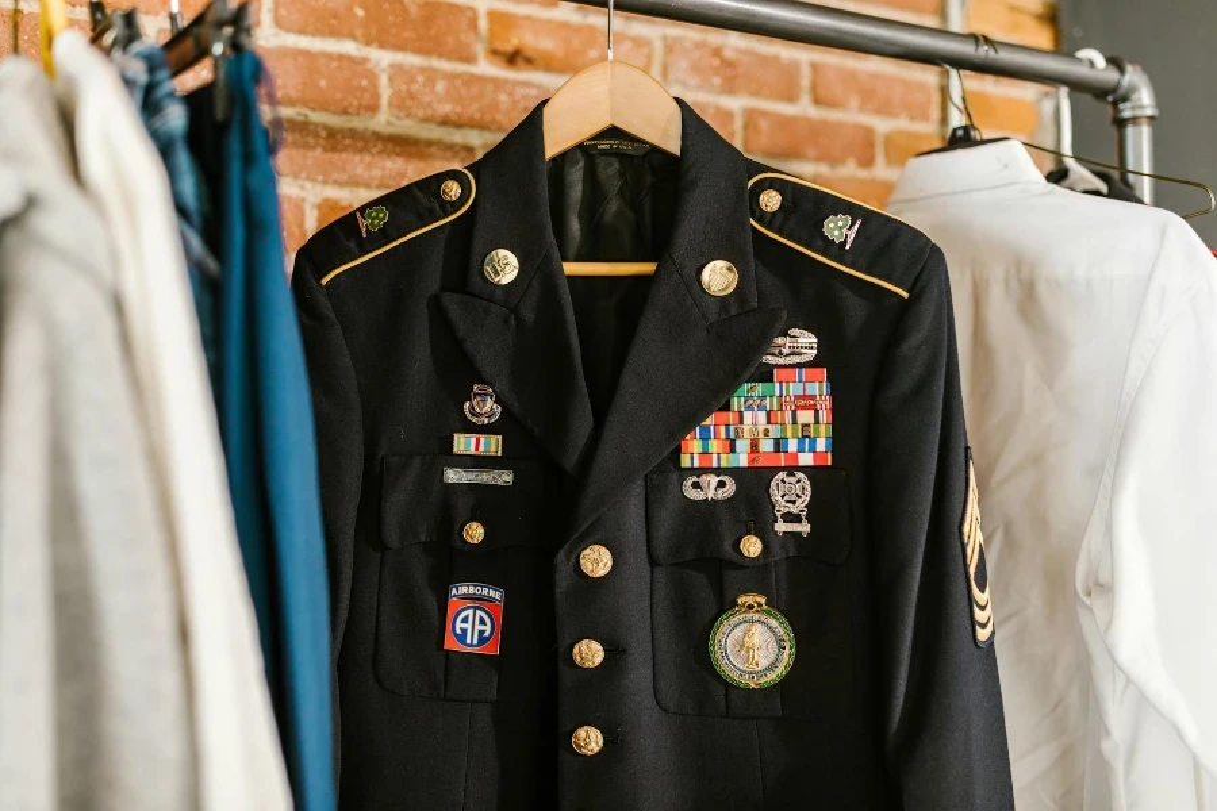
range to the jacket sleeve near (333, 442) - 112.4 centimetres
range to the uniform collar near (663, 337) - 115.1 centimetres
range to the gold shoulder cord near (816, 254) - 117.0 centimetres
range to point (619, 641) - 111.4 centimetres
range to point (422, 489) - 115.0 centimetres
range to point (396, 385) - 115.4 centimetres
